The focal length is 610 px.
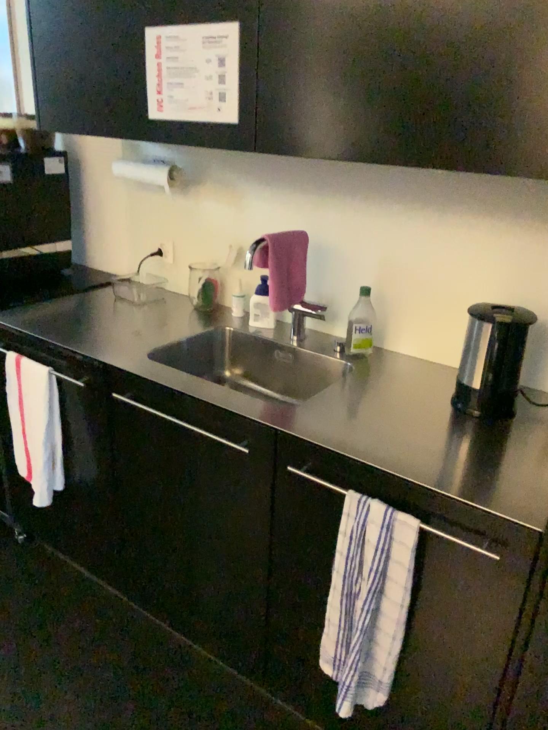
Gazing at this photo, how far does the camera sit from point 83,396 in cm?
174

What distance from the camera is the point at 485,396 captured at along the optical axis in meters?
1.35

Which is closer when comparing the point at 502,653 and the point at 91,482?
the point at 502,653

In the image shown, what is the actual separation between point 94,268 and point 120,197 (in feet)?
1.14

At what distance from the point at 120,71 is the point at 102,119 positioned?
0.49 ft

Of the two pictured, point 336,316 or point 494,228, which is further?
point 336,316

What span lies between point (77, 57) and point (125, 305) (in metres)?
0.80

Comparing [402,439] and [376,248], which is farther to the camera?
[376,248]

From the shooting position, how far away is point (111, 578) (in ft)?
6.34

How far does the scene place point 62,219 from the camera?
232cm

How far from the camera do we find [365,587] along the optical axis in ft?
3.98

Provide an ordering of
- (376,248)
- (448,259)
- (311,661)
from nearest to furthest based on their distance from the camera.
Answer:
(311,661) < (448,259) < (376,248)

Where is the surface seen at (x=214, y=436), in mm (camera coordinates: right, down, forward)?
(-139, 188, 1434)

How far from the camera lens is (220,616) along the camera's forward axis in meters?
1.64

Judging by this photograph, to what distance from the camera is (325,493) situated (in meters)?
1.27

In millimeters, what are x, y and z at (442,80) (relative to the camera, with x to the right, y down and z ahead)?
(322, -527, 1151)

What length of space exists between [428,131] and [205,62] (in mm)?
592

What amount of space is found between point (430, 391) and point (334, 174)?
68 centimetres

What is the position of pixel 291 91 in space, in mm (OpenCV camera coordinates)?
(40, -589, 1342)

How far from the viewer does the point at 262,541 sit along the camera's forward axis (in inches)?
57.0

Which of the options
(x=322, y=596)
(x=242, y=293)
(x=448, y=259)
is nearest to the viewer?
(x=322, y=596)

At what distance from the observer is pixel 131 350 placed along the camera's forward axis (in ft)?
5.52

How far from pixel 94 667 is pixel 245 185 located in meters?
1.52
